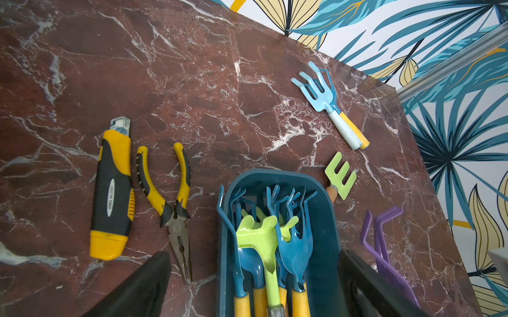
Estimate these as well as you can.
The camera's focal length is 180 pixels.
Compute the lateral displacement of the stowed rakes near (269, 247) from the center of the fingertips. Right: 18mm.
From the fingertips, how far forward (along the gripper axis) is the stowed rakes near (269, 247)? 79mm.
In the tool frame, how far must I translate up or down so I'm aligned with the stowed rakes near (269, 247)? Down: 93mm.
